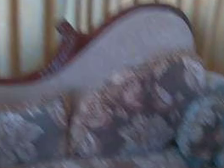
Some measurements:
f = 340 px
Between point (135,99) and point (36,28), which is further from where the shot was taken? point (36,28)
What depth would a depth sensor at the camera report for point (29,152)? No need to be exact. approx. 1.4 m
Tell me the distance from the camera to point (158,164). No need to be exact. approx. 1.5 m
Camera-wise, point (5,103) or point (213,28), which is closer? point (5,103)
From where this photo was taken, how far away is point (62,49)? No need to be exact. approx. 1.7 m
